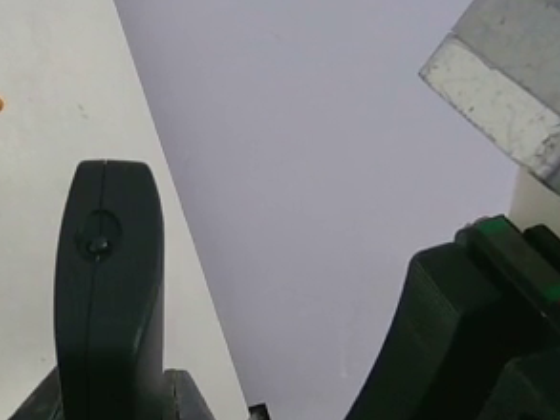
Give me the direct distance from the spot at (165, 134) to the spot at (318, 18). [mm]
Just about 195 mm.
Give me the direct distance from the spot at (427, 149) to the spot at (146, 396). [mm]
Just about 707 mm.
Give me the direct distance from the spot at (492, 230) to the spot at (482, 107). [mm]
Just about 53 mm.
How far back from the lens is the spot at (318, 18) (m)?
That's 0.793 m.
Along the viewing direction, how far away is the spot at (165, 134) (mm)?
It's 819 mm away.
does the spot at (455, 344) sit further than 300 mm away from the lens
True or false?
false
